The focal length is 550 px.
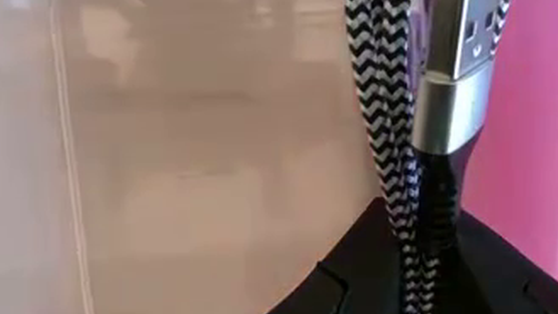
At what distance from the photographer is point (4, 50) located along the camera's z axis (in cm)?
15.2

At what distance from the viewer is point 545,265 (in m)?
0.20

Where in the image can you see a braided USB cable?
(463, 29)

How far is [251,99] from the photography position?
6.57 inches

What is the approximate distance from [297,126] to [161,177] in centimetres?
4.3

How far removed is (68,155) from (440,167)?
0.12m

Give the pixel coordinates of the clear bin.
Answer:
(65,140)

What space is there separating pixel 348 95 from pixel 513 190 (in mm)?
73

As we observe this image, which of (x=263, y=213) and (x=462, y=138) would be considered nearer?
(x=462, y=138)

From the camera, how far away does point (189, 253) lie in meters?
0.17

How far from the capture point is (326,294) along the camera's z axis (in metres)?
0.07

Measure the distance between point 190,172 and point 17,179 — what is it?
0.04m

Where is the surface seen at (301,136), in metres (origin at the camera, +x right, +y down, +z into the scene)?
(0.007, -0.007, 0.173)

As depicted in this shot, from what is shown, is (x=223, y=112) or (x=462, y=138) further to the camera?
(x=223, y=112)

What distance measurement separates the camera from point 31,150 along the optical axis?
0.525 ft

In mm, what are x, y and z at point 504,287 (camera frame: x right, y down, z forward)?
(28, 16, 66)

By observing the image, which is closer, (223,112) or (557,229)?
(223,112)

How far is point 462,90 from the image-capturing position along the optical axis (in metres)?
0.07

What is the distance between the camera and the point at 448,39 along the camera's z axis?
7.2cm
